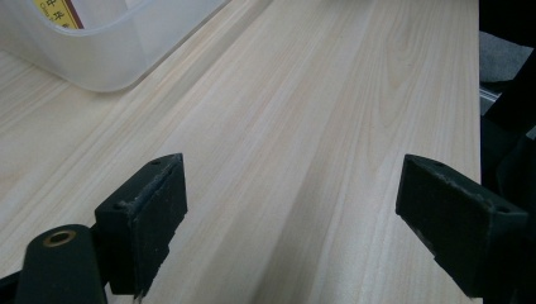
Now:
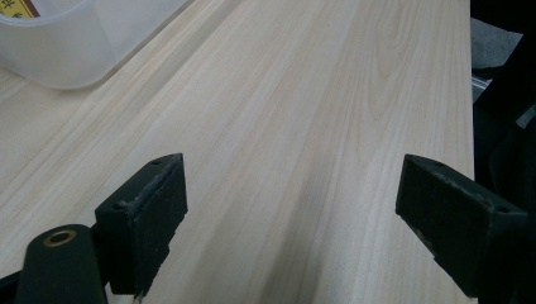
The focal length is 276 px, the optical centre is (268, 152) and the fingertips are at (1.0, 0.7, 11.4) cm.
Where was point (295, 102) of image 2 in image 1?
[310, 108]
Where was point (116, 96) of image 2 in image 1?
[146, 99]
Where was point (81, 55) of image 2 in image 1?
[118, 61]
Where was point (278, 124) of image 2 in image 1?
[294, 128]
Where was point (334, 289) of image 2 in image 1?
[344, 282]
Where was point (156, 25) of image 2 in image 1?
[182, 36]
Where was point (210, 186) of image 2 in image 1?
[230, 184]
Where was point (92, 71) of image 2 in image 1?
[126, 76]
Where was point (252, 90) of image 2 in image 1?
[269, 96]
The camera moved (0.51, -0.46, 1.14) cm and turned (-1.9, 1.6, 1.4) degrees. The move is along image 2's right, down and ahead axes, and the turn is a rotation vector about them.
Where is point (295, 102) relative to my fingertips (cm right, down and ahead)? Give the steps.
In image 1: (310, 108)
Lens distortion: small
With the camera's turn undone = (310, 108) rotated by (1.9, -1.6, -1.4) degrees = (301, 98)
Parallax in x = 301 - 295 = 6 px, too small to triangulate
Depth by eye ≈ 17.8 cm
Right of the camera = (x - centre x) * depth / focal length = (295 - 268) * 17.8 / 276 = 1.7 cm
Down from the camera = (y - centre y) * depth / focal length = (102 - 152) * 17.8 / 276 = -3.2 cm
Offset = (right, down, depth) - fingertips = (1.7, -3.2, 17.8) - (1.0, 0.7, 11.4) = (0.7, -3.9, 6.4) cm
Is that point where the fingertips would close? no
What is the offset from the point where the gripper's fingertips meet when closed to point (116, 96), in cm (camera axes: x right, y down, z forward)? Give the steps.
In image 1: (146, 99)
Lens distortion: small
With the camera's turn undone = (146, 99) rotated by (1.9, -1.6, -1.4) degrees = (134, 92)
Parallax in x = 134 - 116 = 18 px
Pixels from centre = 134 - 268 = -134 px
Depth = (focal length * move right - pixels from centre * move ahead) / parallax = (276 * 0.51 - (-134) * 1.14) / 18 = (140.76 - (-152.76)) / 18 = 293.52 / 18 = 16.3 cm
Right of the camera = (x - centre x) * depth / focal length = (116 - 268) * 16.3 / 276 = -9.0 cm
Down from the camera = (y - centre y) * depth / focal length = (96 - 152) * 16.3 / 276 = -3.3 cm
Offset = (right, down, depth) - fingertips = (-9.0, -3.3, 16.3) - (1.0, 0.7, 11.4) = (-10.0, -4.0, 4.9) cm
Is that point where the fingertips would close? no
